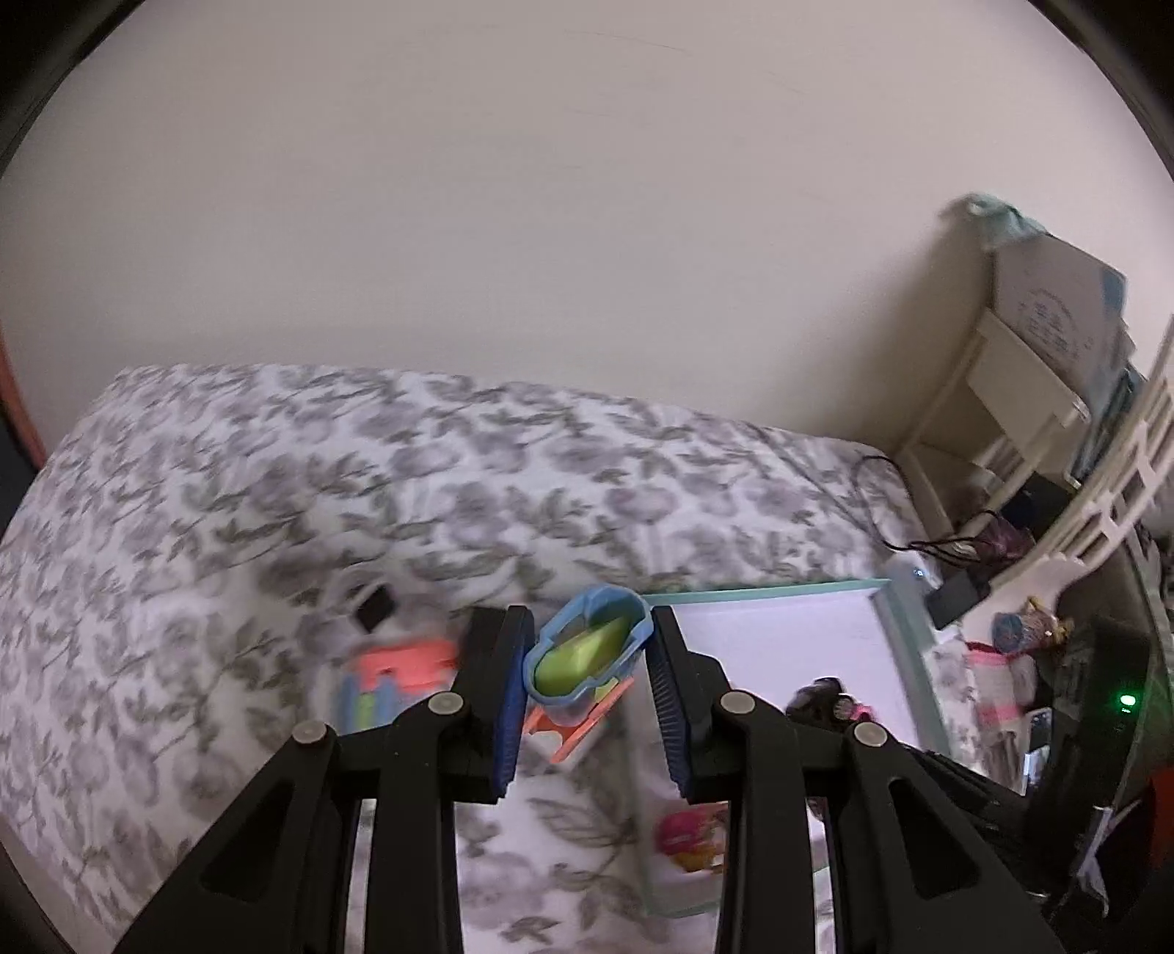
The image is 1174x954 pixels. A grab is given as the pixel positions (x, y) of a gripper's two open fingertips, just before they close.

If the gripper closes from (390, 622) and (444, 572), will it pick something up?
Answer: No

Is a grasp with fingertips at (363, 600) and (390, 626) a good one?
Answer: Yes

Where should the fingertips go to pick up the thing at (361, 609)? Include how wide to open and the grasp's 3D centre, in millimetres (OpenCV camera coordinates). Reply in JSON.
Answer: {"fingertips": [[347, 638], [404, 589]], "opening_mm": 58, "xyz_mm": [-153, 81, 299]}

